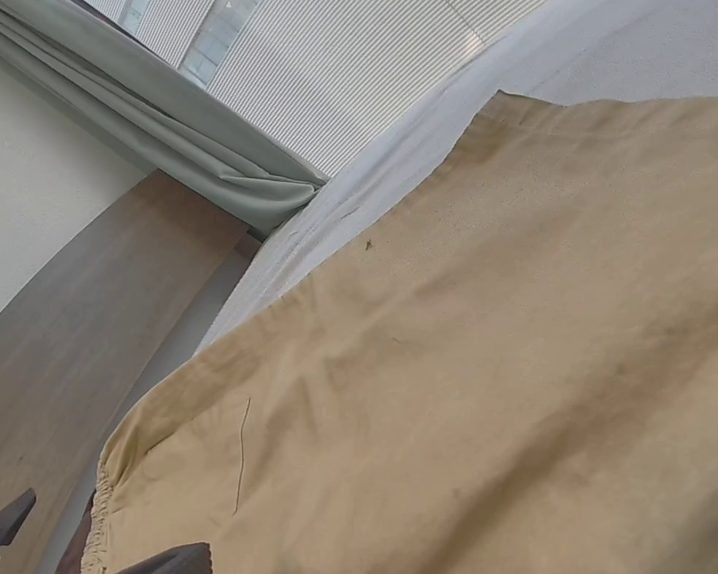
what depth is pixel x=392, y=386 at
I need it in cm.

14.0

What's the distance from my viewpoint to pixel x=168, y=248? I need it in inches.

44.5

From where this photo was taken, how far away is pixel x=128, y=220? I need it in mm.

1087

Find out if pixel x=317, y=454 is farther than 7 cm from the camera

yes

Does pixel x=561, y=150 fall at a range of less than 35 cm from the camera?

yes

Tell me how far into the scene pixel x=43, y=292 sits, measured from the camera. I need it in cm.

83.0

